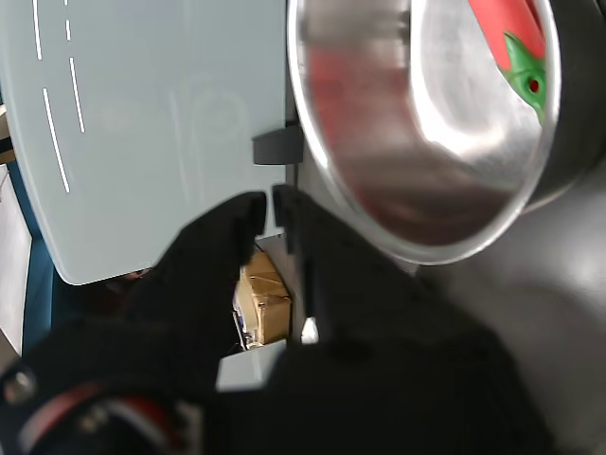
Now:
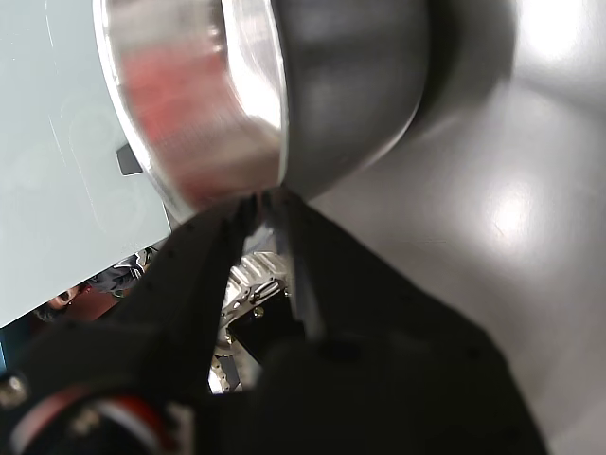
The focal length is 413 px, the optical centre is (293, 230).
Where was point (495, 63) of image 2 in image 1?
out of view
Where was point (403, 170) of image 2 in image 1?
[588, 217]
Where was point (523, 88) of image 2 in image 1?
out of view
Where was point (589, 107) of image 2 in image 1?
out of view
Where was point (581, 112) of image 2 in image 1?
out of view
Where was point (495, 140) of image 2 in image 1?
out of view
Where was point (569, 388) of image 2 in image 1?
out of view
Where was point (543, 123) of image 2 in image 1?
out of view
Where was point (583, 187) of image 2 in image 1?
out of view
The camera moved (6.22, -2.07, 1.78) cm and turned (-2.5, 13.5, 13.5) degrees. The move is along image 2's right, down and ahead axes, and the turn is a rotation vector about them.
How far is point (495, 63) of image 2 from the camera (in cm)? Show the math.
Same point in image 1: out of view, so can't triangulate
Estimated depth ≈ 13.7 cm
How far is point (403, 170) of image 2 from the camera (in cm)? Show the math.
Same point in image 1: (588, 217)
Lens distortion: too large to triangulate
Estimated depth ≈ 20.2 cm
